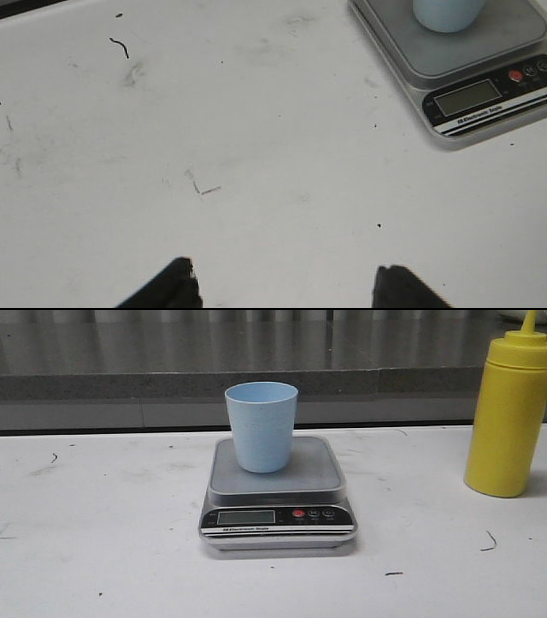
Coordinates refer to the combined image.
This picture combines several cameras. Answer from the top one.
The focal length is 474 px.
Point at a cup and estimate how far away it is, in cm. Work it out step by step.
Position in the image: (453, 0)
Endpoints: (412, 4), (484, 4)
Size in the image = 484 − 412 = 72 px
Physical size ≈ 5.9 cm
Depth = focal length × physical size ÷ size in the image = 474 × 5.9 ÷ 72 = 38.8 cm
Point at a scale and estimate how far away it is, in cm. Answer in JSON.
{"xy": [487, 96], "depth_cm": 40.9}
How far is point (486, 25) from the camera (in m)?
0.43
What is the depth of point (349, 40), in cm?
47.4
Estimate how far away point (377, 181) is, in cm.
39.9
